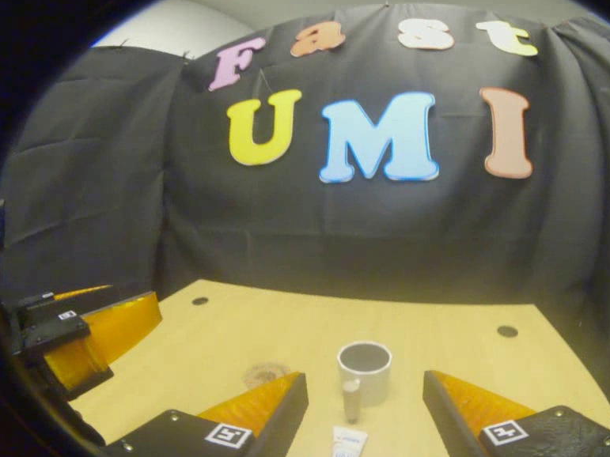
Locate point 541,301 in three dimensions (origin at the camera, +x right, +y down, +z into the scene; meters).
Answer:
(0.668, 0.206, 0.488)

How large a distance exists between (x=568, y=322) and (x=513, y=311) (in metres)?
0.283

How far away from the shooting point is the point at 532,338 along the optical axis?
333 millimetres

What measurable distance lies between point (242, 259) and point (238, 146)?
454 millimetres

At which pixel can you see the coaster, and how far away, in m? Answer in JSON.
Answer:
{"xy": [266, 374], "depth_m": 0.361}

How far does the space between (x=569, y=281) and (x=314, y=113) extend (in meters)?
0.945

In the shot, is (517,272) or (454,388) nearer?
(454,388)

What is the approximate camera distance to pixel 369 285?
703 millimetres

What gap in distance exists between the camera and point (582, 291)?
1.342 ft

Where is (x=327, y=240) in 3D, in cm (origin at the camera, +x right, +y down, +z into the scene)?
(6.4, 3.9, 75.2)

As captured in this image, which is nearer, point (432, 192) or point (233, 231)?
point (432, 192)

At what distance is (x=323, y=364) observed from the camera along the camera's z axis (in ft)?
1.258

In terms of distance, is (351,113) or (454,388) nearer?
(454,388)

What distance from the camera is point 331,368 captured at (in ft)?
1.225

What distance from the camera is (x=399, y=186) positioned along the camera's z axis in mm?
637

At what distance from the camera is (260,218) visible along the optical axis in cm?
85.9

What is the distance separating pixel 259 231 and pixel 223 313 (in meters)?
0.350

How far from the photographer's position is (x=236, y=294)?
72.6 cm

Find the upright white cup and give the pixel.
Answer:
(363, 372)
